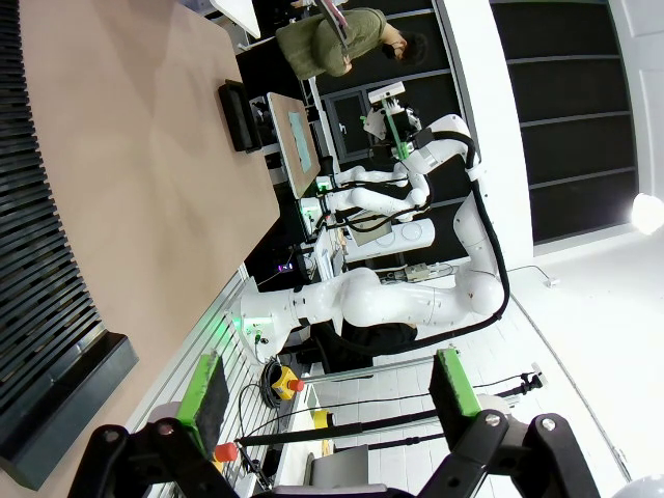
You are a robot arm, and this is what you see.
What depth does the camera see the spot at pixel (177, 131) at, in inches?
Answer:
Seen from the camera, the spot at pixel (177, 131) lies at a depth of 23.1 in.
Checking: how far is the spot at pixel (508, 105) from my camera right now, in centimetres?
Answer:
The spot at pixel (508, 105) sits 417.3 cm from the camera.
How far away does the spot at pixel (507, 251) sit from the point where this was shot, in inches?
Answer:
Looking through the camera, the spot at pixel (507, 251) is about 191.6 in away.
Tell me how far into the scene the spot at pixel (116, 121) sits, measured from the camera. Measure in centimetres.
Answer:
Seen from the camera, the spot at pixel (116, 121) lies at a depth of 41.9 cm.
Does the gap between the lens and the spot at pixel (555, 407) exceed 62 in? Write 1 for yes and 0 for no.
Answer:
1
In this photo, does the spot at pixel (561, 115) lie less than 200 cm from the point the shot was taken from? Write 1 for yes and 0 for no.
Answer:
0
